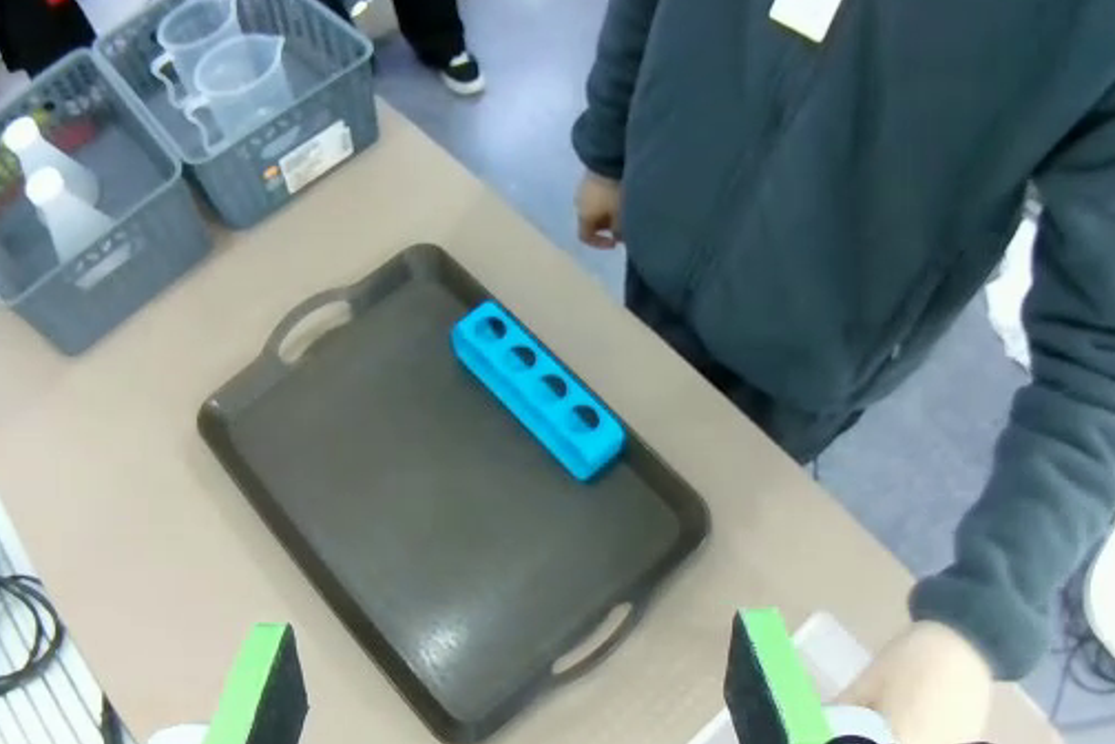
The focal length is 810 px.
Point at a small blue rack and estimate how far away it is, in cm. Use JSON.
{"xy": [505, 357], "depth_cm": 67.3}
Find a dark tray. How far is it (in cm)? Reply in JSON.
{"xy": [470, 563], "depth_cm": 65.8}
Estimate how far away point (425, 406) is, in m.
0.719
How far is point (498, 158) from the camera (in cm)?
202.5
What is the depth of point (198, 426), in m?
0.688
